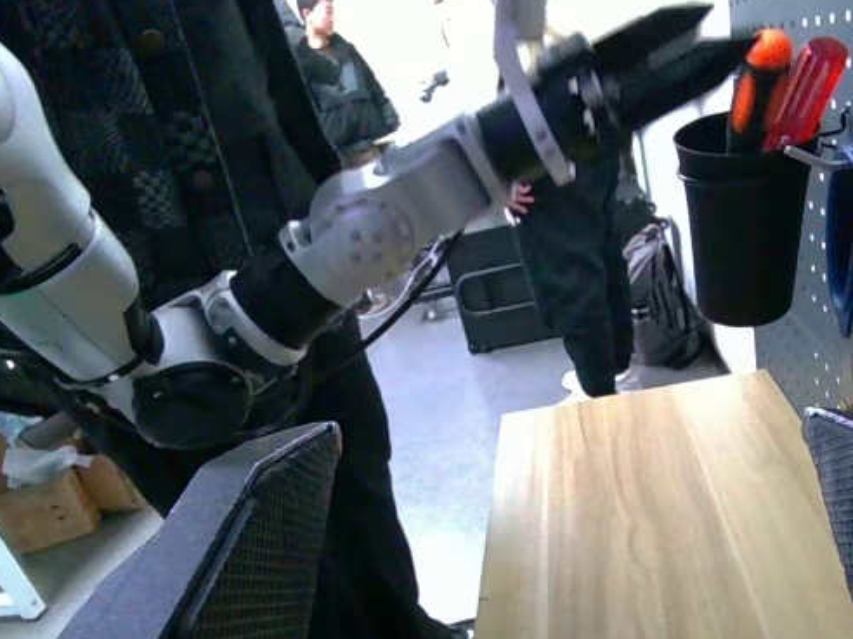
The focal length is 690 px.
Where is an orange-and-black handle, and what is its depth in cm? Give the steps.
Position in the image: (765, 70)
Endpoints: (747, 153), (771, 30)
Span in pixels = sqrt((771 - 747)^2 + (153 - 30)^2) = 125 px
Physical span ≈ 6.1 cm
Depth = focal length * physical span / span in pixels = 690 * 6.1 / 125 = 33.7 cm
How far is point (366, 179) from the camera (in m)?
0.359
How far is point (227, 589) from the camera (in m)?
0.065
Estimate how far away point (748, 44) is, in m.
0.327
